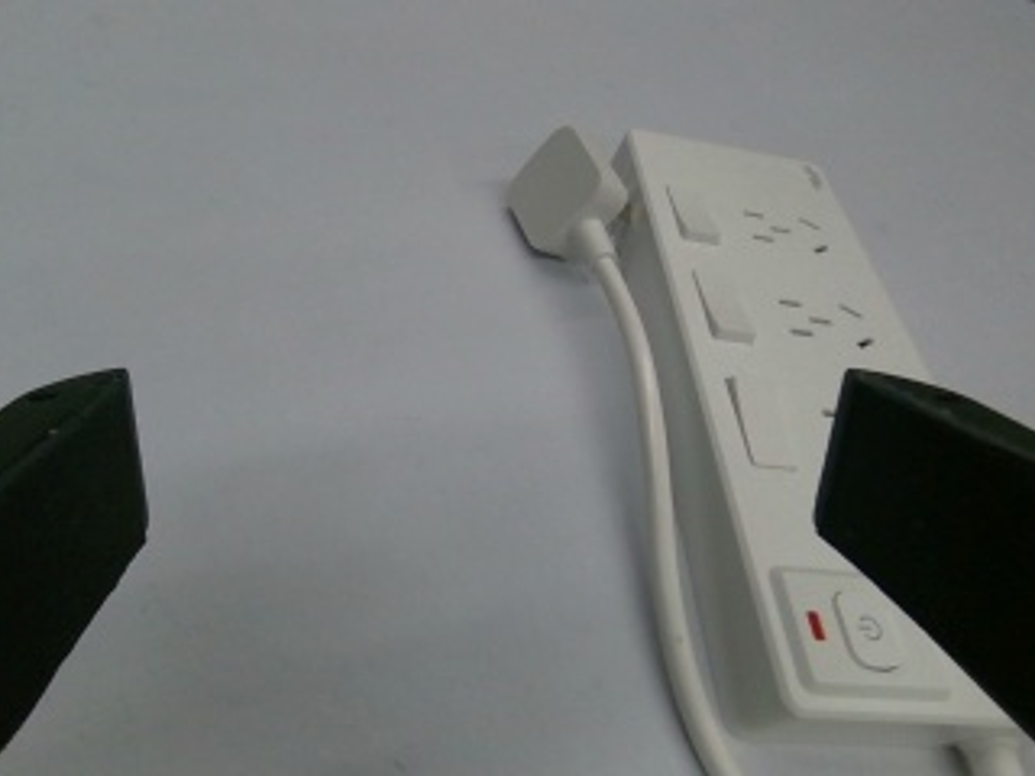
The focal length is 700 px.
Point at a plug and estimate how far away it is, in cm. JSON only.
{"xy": [567, 195], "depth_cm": 24.3}
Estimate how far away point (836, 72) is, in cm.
40.0
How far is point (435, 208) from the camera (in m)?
0.263
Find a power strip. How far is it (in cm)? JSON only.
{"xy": [764, 305], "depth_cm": 23.0}
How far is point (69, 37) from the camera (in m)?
0.278
